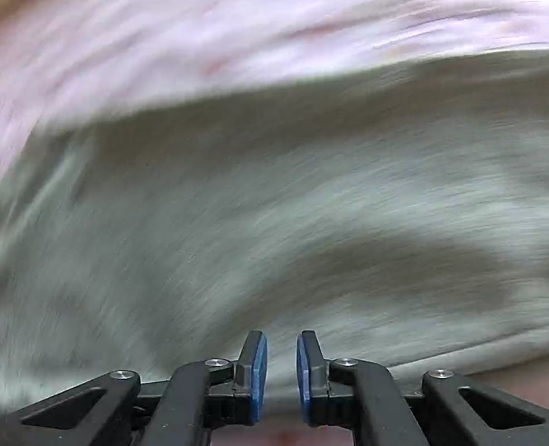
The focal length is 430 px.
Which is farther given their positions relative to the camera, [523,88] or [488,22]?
[488,22]

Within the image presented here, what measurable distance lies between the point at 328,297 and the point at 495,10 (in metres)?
0.232

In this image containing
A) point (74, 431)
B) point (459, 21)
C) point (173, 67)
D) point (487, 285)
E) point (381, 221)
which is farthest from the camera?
point (173, 67)

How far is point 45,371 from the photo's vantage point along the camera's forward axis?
0.234m

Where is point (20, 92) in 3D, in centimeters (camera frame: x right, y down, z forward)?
(-28.9, -15.1, 41.6)

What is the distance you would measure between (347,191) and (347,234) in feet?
0.071

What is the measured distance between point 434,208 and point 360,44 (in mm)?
141

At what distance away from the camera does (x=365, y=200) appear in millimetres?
206

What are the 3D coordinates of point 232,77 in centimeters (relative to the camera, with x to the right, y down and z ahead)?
(-3.0, -10.4, 29.7)

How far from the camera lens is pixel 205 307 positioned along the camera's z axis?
0.714 ft

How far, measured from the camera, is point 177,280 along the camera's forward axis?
0.228 meters

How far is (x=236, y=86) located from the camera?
292mm

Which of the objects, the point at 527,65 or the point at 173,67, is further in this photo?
the point at 173,67

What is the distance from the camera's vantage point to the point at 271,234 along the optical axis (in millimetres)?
218

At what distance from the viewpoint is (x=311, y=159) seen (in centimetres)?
22.7

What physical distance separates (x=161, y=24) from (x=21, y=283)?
258 millimetres

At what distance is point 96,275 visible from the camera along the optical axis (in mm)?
244

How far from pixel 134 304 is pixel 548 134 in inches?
9.68

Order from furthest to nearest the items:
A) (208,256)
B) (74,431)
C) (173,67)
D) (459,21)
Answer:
1. (173,67)
2. (459,21)
3. (208,256)
4. (74,431)

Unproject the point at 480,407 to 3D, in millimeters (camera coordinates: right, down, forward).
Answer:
(42, 37, 75)

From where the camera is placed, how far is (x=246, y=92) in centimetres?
26.0

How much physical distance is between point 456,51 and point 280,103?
0.390 ft

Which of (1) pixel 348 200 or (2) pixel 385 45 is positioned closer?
(1) pixel 348 200
